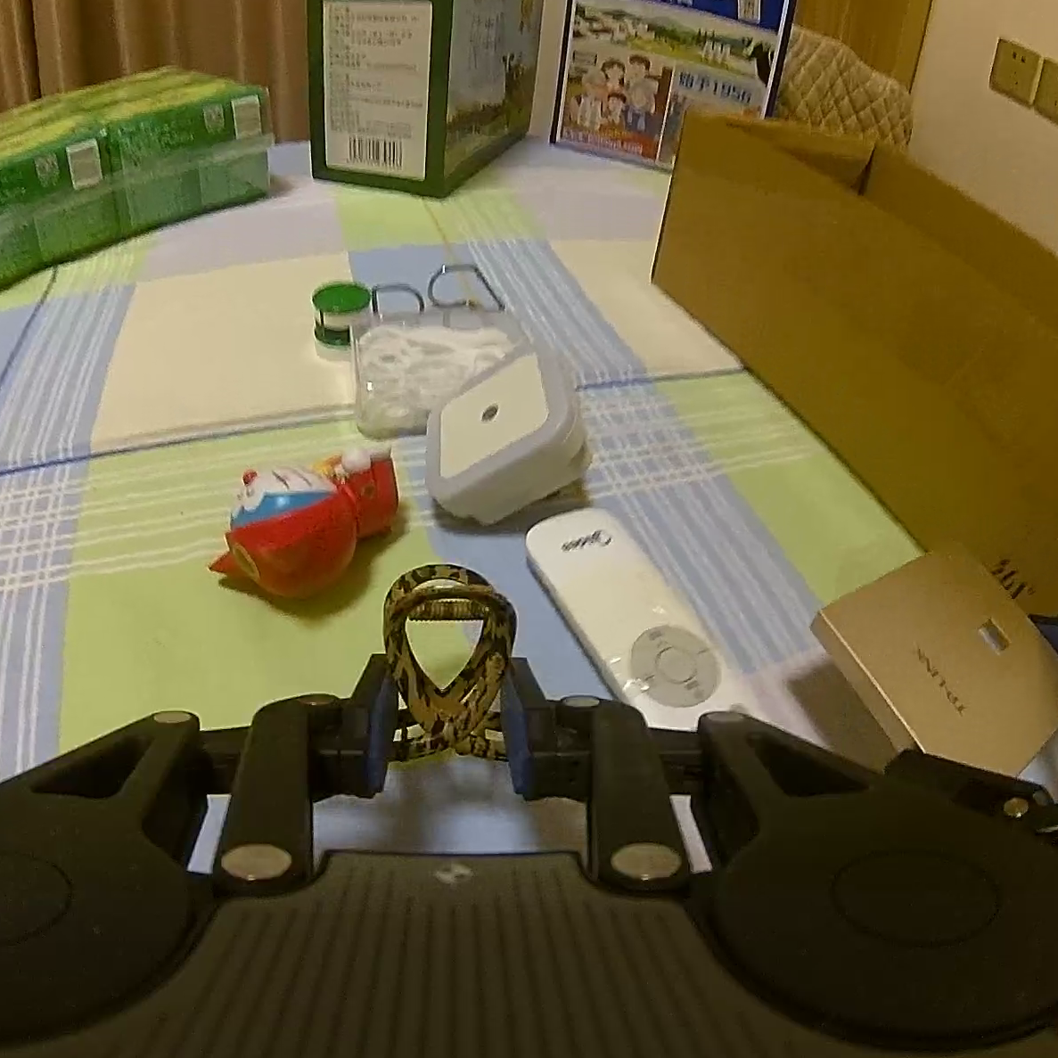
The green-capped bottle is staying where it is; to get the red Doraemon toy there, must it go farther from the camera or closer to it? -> Farther
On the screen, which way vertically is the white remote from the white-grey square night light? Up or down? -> Down
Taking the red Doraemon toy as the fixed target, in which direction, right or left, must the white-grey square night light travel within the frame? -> Left
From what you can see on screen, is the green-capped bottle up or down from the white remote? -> Up
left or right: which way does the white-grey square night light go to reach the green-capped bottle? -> Left
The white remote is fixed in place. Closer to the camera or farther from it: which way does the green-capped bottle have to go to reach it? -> Closer
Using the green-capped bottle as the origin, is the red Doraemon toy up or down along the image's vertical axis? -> Down
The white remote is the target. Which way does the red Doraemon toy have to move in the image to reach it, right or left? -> Right
